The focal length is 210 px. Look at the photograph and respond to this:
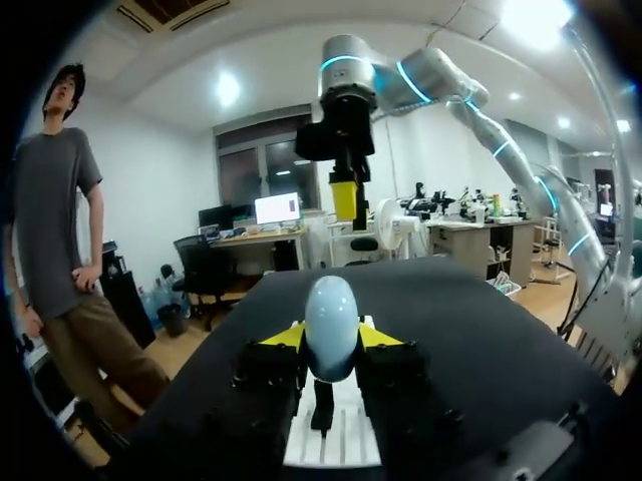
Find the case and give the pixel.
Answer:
(331, 323)

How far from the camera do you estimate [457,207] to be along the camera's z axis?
89.75 inches

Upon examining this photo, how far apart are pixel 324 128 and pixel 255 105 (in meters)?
2.89

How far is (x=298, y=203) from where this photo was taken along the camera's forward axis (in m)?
2.31

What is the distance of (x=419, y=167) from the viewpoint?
8.330ft

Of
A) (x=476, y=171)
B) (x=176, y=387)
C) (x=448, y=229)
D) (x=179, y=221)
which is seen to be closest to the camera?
(x=176, y=387)

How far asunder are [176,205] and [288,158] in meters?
1.73

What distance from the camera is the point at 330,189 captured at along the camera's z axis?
2.78 meters

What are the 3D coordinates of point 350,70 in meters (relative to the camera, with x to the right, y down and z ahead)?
(0.030, -0.259, 0.233)

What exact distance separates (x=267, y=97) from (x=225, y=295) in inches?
99.24

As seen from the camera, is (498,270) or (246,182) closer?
(498,270)

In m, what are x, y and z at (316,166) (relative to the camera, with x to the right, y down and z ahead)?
(-0.193, -1.079, 2.767)

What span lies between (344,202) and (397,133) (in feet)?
9.34

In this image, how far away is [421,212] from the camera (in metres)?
1.72

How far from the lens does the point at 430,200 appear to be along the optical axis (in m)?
1.74

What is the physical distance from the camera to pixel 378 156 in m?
2.60

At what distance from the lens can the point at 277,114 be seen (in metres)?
2.60

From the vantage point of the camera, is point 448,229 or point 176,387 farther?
point 448,229
